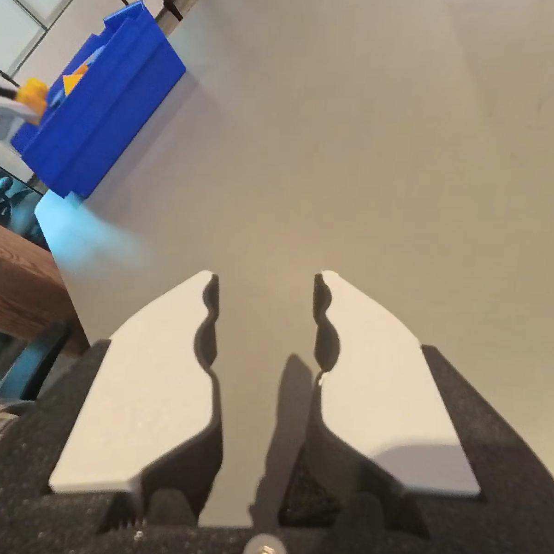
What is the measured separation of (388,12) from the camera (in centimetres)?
35.6

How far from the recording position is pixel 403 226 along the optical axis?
226mm

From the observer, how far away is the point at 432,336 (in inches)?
7.17

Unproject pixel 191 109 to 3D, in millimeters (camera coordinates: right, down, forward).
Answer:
(-116, -225, 520)

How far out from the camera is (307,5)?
1.537 feet

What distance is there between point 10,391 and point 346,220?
55.1 centimetres

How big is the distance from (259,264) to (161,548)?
0.786 ft

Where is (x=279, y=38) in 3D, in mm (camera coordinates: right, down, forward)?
(2, -283, 468)

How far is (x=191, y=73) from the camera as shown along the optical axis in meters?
0.591

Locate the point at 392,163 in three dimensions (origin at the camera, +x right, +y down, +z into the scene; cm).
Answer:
(7.7, -7.4, 25.7)

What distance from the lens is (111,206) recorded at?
1.697 ft

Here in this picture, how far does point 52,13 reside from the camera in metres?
4.210

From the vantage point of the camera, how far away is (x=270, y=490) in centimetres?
18.6

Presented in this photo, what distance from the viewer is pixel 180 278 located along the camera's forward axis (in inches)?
13.07
